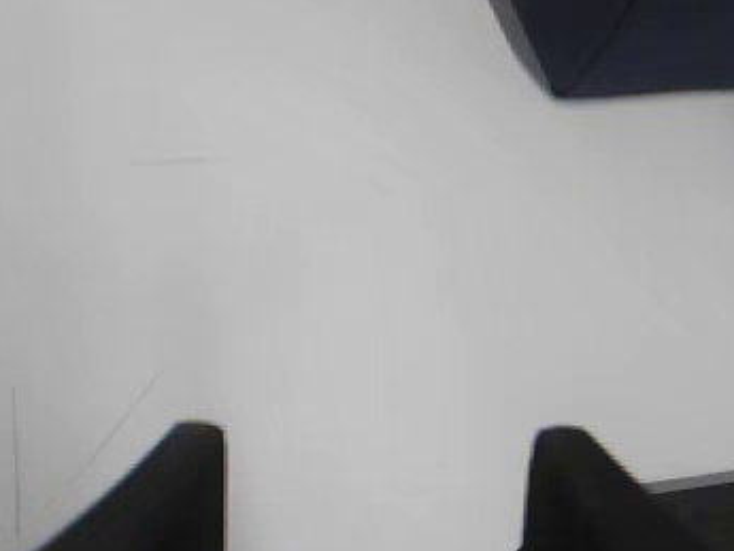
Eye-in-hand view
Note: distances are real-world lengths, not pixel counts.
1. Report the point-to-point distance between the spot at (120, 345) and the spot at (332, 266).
Estimated: 0.084 metres.
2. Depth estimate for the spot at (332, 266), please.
0.398 metres from the camera.
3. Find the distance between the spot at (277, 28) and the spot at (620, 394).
Around 0.213 metres.
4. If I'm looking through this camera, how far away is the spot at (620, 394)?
Close to 0.384 metres.
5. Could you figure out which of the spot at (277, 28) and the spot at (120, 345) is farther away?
The spot at (277, 28) is deeper.
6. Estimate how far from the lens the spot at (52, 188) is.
The camera is 0.402 metres from the spot at (52, 188).
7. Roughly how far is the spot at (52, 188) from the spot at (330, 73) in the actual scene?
~0.126 metres
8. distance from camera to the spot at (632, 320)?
It's roughly 0.400 metres from the lens.
